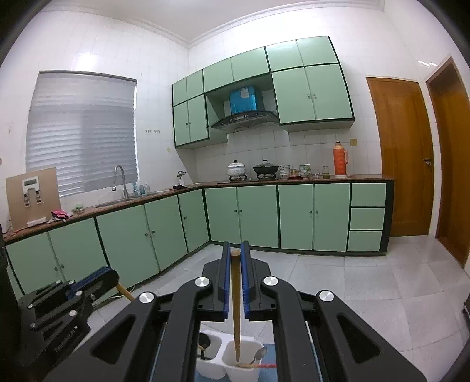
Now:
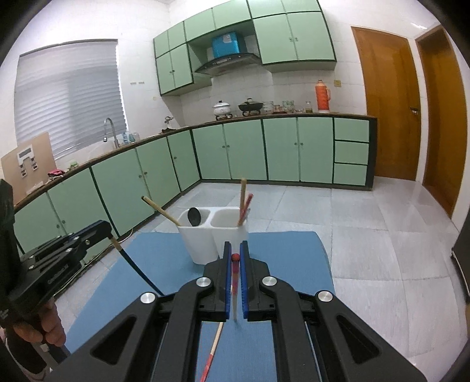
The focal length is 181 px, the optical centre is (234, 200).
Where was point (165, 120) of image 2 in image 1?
[178, 175]
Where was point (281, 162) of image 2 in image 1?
[295, 230]
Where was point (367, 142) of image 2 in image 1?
[383, 206]
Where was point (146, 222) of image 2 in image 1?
[149, 280]
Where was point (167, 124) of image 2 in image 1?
[179, 178]
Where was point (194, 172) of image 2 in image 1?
[203, 233]
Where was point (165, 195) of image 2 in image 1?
[171, 256]
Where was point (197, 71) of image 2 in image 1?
[213, 126]
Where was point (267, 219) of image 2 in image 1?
hidden
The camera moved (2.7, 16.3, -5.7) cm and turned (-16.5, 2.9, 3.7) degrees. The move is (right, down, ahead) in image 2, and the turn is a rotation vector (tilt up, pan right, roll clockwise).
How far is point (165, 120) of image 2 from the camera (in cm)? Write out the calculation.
In image 1: (178, 175)
Lens distortion: too large to triangulate
Depth ≈ 223.9 cm
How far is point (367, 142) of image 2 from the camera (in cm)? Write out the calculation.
In image 1: (383, 206)
Lens distortion: too large to triangulate
Depth ≈ 132.6 cm
